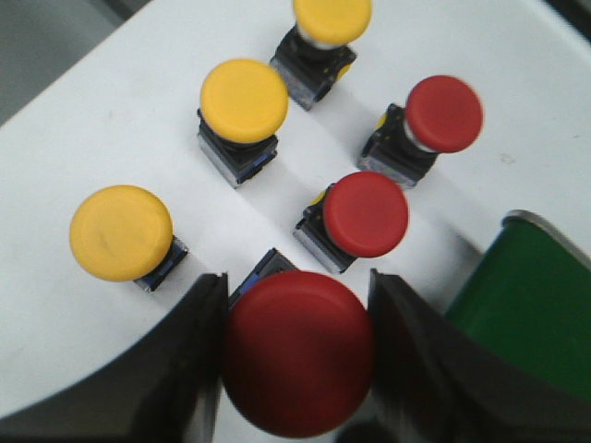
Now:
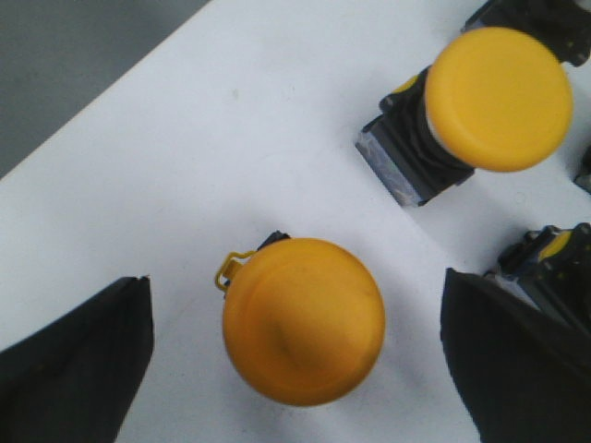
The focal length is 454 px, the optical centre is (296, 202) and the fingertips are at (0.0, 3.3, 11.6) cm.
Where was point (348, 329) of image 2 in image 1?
[144, 232]
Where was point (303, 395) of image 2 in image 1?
[117, 272]
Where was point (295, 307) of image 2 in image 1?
[112, 222]
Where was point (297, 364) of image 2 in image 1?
[113, 253]
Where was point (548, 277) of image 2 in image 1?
[309, 218]
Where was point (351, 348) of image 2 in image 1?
[146, 243]
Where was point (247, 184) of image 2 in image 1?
[119, 179]
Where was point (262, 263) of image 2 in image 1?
[94, 199]
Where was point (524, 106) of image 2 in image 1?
[257, 102]
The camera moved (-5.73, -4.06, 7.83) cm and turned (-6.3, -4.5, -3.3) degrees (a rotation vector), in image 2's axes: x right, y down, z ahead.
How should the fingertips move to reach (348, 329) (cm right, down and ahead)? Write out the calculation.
Match in image 1: (144, 232)
Lens distortion: small
Corrected for the turn = (144, 232) rotated by (6.3, 4.5, 3.3) degrees = (183, 174)
Shift in x = 183 - 348 = -165 px
Pixels from centre = 183 - 296 = -113 px
Depth = (focal length × move right - pixels from centre × move ahead) / shift = (454 × (-5.73) - (-113) × 7.83) / (-165) = (-2601.42 - (-884.79)) / (-165) = -1716.63 / (-165) = 10.4 cm
Right of the camera = (x - centre x) × depth / focal length = (348 - 296) × 10.4 / 454 = 1.2 cm
Down from the camera = (y - centre y) × depth / focal length = (329 - 202) × 10.4 / 454 = 2.9 cm
Offset = (right, down, depth) - fingertips = (1.2, 2.9, 10.4) - (0.0, 3.3, 11.6) = (1.2, -0.4, -1.2) cm
Would the fingertips close on that exact spot? yes
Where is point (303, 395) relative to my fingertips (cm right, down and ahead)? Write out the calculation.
Match in image 1: (117, 272)
Lens distortion: small
Corrected for the turn = (117, 272) rotated by (6.3, 4.5, 3.3) degrees = (156, 211)
Shift in y = 211 - 395 = -184 px
Pixels from centre = 211 - 202 = 9 px
Depth = (focal length × move down - pixels from centre × move ahead) / shift = (454 × (-4.06) - 9 × 7.83) / (-184) = (-1843.24 - 70.47) / (-184) = -1913.71 / (-184) = 10.4 cm
Right of the camera = (x - centre x) × depth / focal length = (303 - 296) × 10.4 / 454 = 0.2 cm
Down from the camera = (y - centre y) × depth / focal length = (395 - 202) × 10.4 / 454 = 4.4 cm
Offset = (right, down, depth) - fingertips = (0.2, 4.4, 10.4) - (0.0, 3.3, 11.6) = (0.2, 1.1, -1.2) cm
Would the fingertips close on that exact spot? yes
